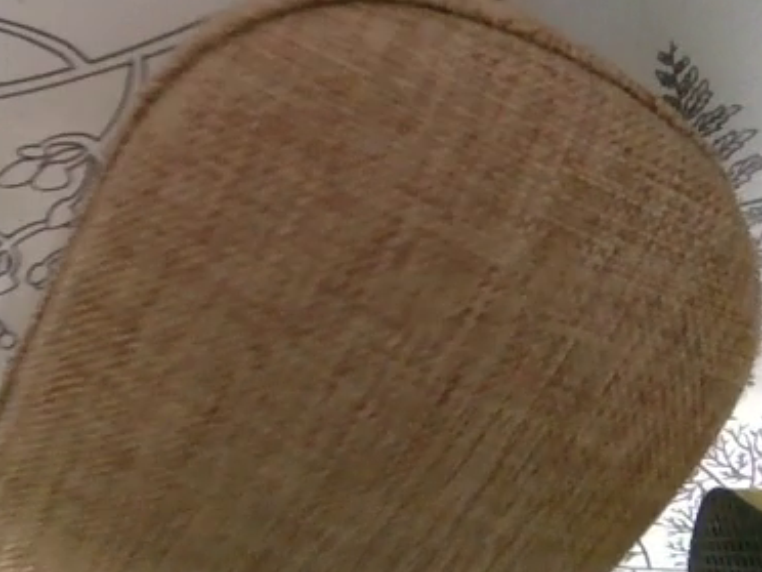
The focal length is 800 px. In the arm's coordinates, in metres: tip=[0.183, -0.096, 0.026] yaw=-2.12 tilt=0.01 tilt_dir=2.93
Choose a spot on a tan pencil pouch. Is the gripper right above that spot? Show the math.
Tan pencil pouch: at (384, 361)
Going straight down, the gripper lands at: (303, 531)
Gap right in the image ≈ 0.008 m
Gap up in the image ≈ 0.032 m
Image right, in the arm's axes = (cos(yaw), sin(yaw)) = (cos(-2.12), sin(-2.12)) = (-0.522, -0.853)
Image up, in the arm's axes = (-sin(yaw), cos(yaw)) = (0.853, -0.522)
Move = gap right * image right + gap up * image up = 0.008 * (-0.522, -0.853) + 0.032 * (0.853, -0.522) = (0.023, -0.024) m
Goal = tip + move = (0.183, -0.096) + (0.023, -0.024) = (0.206, -0.120) m
Distance to move = sqrt(0.023^2 + (-0.024)^2) = 0.033 m
Lined up (within 0.02 m)? 0.033 >= 0.02, so no
